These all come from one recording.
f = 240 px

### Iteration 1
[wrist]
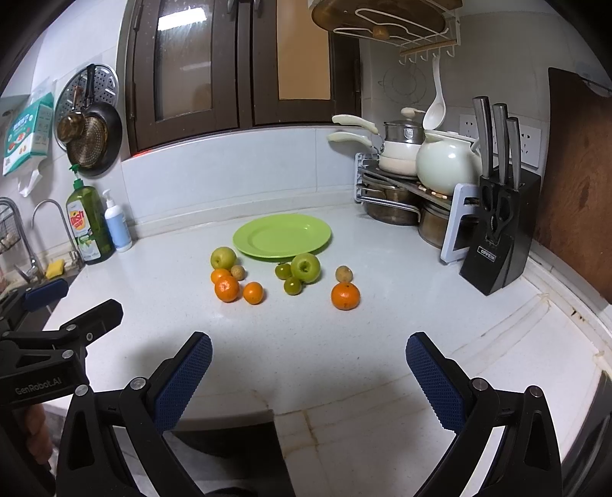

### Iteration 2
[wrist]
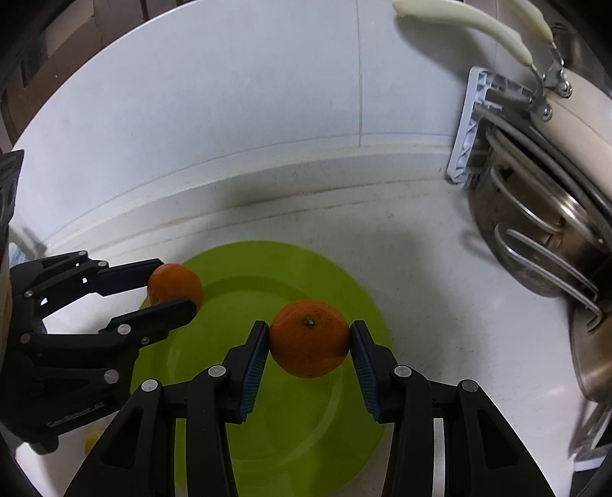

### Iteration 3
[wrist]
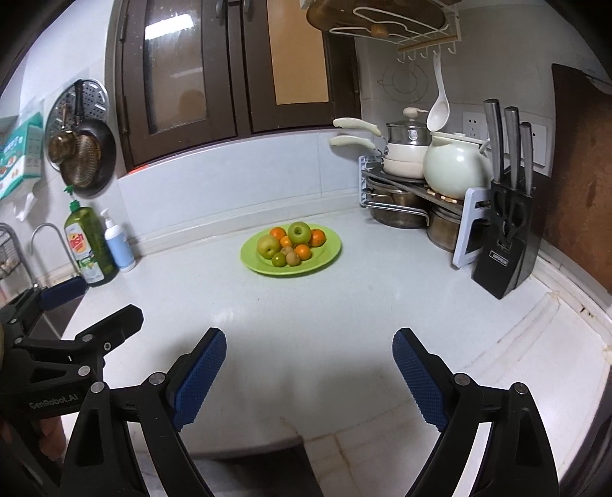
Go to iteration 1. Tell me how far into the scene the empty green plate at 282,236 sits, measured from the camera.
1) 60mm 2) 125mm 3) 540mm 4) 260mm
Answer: 3
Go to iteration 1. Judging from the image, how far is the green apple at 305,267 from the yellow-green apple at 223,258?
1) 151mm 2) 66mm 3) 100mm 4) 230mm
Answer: 1
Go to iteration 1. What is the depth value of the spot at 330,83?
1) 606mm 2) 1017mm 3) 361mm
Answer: 1
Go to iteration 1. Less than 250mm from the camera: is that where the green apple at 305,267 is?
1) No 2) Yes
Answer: 1
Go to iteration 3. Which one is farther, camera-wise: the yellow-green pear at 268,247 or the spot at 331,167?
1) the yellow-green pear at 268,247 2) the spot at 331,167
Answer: 2
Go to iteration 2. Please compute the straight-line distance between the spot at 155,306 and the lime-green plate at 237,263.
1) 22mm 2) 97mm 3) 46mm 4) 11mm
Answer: 2
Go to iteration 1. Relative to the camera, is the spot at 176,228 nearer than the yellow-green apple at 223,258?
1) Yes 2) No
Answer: 2
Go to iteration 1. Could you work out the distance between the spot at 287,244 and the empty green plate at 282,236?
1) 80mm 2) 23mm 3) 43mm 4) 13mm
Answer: 3
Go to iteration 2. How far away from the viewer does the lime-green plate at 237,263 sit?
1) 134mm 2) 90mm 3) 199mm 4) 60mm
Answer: 3
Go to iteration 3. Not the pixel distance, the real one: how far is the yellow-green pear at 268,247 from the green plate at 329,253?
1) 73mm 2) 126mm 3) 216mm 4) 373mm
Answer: 2
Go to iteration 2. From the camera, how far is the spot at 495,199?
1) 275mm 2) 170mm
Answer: 2
